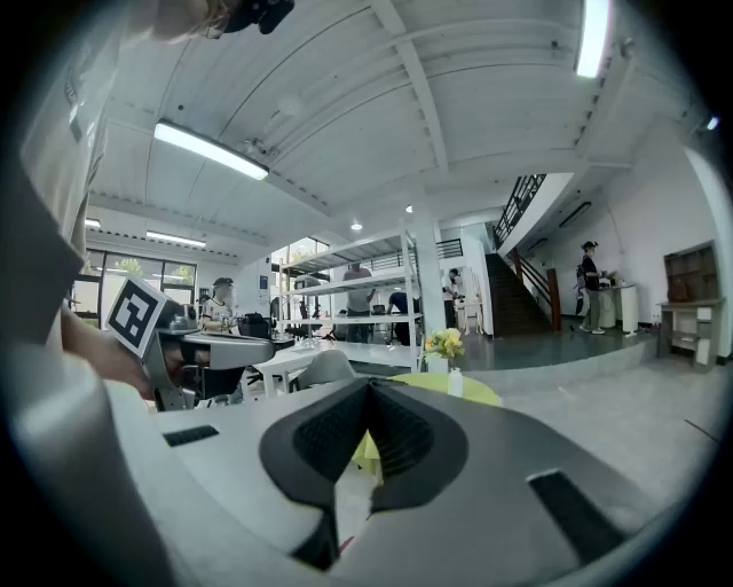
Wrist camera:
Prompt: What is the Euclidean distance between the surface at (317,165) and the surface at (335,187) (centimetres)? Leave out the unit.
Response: 49.4

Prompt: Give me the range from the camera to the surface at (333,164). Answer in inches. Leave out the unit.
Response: 74.4

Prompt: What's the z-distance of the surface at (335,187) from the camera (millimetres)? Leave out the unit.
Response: 2343

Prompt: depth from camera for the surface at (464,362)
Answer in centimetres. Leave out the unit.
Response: 208.7

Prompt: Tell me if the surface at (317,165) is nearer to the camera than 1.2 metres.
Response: no

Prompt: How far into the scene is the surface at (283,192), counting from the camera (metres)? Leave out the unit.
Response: 2.037

